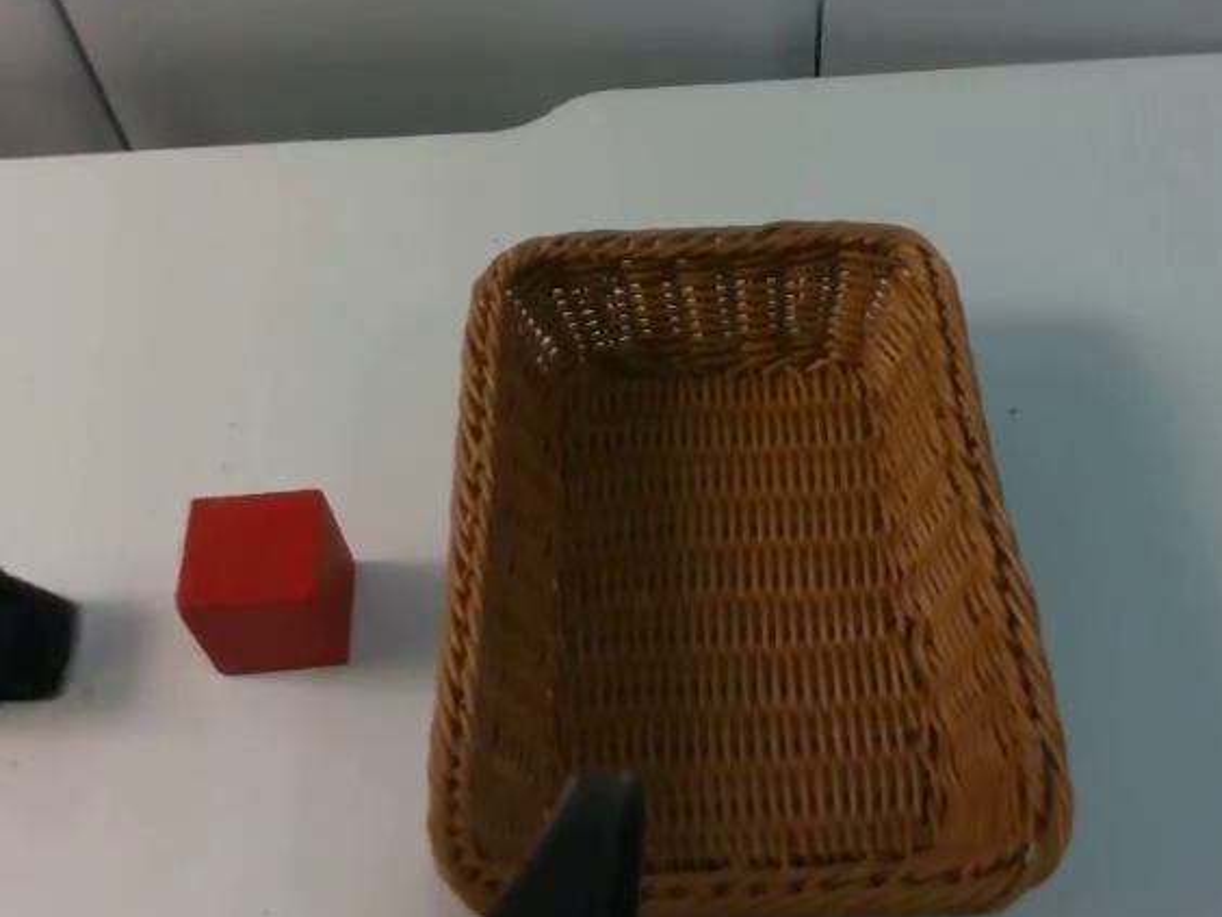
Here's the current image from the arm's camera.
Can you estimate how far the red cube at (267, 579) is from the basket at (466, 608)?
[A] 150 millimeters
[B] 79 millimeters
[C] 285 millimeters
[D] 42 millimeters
B
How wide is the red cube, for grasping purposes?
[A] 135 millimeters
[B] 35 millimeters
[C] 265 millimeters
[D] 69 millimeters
D
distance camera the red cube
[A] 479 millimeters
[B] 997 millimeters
A
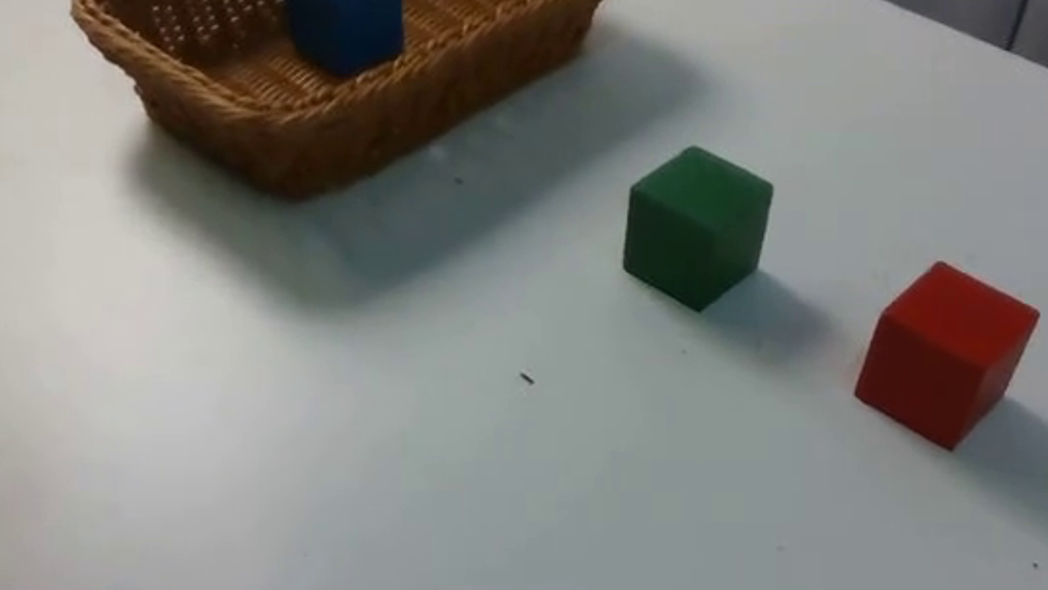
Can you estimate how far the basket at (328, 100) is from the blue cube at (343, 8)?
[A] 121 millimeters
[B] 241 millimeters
A
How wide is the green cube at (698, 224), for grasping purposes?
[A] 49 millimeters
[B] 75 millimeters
B
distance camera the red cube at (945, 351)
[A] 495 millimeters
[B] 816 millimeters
A
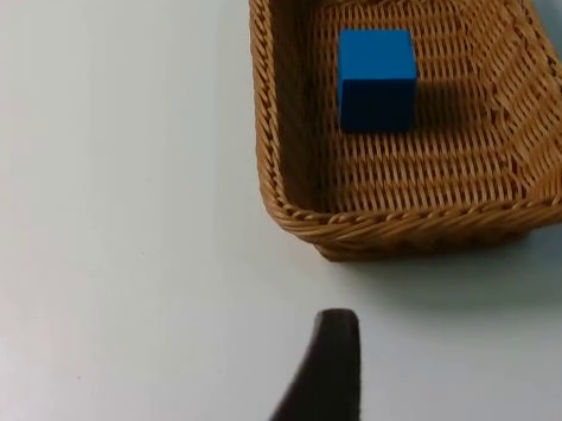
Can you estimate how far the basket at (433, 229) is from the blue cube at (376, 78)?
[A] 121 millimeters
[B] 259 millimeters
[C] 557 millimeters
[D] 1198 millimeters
A
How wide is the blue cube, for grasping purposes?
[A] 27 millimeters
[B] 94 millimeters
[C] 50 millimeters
C
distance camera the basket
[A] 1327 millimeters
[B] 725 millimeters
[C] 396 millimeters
C
